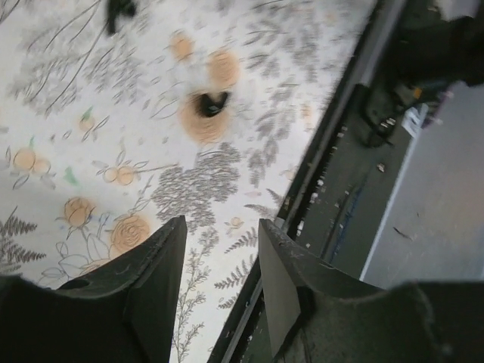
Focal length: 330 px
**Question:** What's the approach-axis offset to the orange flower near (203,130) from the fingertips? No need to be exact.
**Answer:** 0.12 m.

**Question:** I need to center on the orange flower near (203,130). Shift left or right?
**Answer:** Left.

